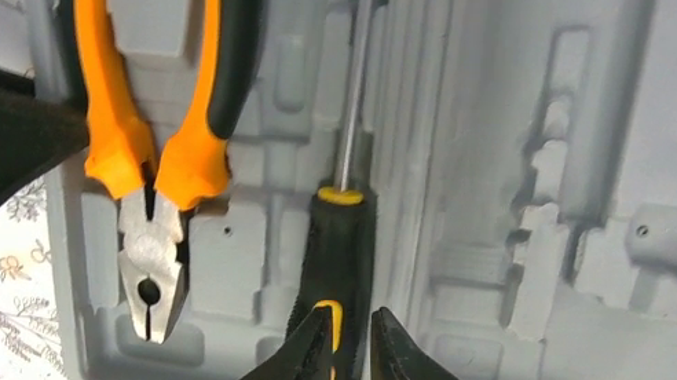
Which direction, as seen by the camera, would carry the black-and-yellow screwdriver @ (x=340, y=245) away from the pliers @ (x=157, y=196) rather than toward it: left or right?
right
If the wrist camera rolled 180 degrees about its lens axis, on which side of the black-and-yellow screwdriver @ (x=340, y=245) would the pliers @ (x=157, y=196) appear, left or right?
right
